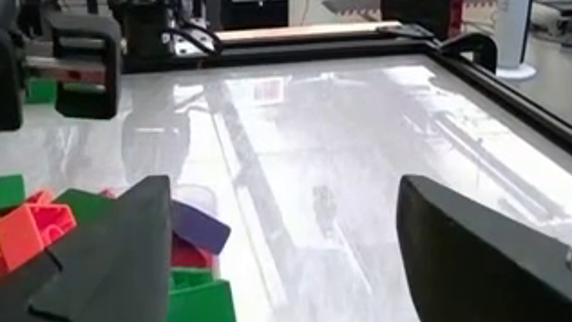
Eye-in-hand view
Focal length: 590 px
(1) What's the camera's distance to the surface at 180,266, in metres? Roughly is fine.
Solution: Roughly 0.28 m from the viewpoint.
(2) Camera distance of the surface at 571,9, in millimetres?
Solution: Around 3632 mm.
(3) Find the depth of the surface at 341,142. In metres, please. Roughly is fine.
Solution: The camera is 0.56 m from the surface at 341,142.
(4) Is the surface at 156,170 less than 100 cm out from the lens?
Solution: Yes.
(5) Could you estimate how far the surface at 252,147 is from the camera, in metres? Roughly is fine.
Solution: The camera is 0.55 m from the surface at 252,147.
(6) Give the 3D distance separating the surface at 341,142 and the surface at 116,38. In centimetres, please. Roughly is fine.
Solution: ~31 cm
